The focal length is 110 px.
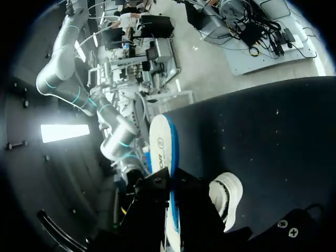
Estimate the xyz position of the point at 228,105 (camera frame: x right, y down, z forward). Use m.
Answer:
(0.110, -0.044, 0.189)

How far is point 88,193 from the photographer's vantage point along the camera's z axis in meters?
2.25

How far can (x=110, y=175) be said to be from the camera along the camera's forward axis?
443.9 cm

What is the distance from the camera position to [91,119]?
12.763 feet

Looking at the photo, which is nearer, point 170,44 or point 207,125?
point 207,125

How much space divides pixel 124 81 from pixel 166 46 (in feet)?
7.18

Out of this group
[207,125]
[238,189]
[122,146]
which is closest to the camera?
[238,189]

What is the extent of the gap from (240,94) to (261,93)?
0.04 metres

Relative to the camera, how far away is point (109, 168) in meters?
4.56

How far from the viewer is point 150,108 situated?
1.30 metres

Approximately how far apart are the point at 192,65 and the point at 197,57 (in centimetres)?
16.5

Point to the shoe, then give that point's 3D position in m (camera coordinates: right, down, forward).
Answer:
(227, 197), at (0.118, 0.143, 0.176)

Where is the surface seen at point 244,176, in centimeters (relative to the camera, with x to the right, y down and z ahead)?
(15.3, 9.9, 17.8)

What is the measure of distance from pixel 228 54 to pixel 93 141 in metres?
5.05

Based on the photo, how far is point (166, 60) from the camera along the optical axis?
1.66m

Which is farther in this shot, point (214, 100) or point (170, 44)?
point (170, 44)

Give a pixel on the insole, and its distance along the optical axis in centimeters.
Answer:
[160, 152], 11.8 centimeters

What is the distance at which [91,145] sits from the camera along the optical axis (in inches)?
143.00

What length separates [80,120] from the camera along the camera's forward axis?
9.805ft
